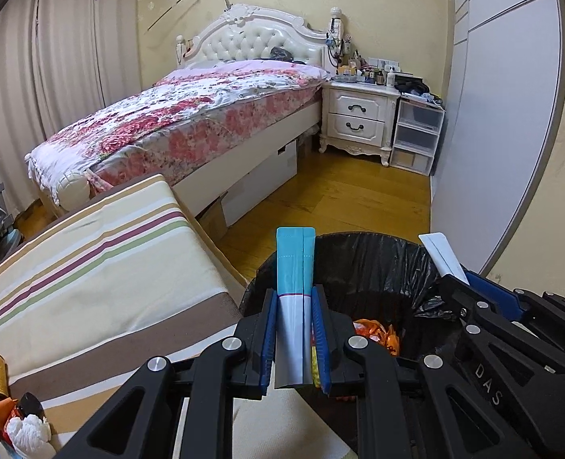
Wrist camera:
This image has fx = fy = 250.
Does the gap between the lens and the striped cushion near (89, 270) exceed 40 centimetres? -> No
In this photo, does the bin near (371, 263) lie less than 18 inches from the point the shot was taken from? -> Yes
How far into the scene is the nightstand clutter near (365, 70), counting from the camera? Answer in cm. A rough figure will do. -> Approximately 153 centimetres
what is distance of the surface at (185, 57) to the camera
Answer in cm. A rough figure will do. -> Approximately 216 centimetres
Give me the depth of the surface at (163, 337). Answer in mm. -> Approximately 146 millimetres
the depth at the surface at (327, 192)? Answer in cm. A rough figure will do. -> Approximately 141 centimetres
